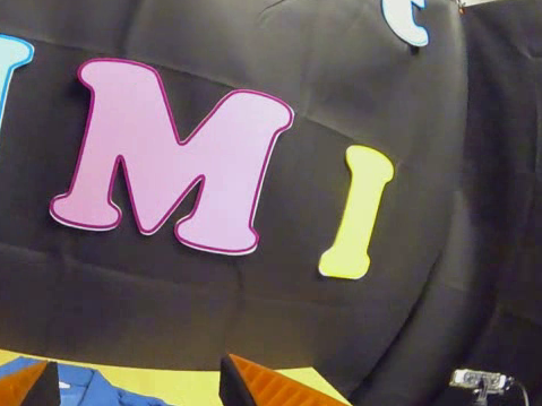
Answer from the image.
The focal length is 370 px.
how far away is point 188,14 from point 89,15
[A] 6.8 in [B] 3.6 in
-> A
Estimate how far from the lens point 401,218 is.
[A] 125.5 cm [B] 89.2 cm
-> B
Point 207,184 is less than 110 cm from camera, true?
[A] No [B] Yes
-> B
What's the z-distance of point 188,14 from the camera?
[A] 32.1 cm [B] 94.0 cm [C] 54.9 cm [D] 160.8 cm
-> C
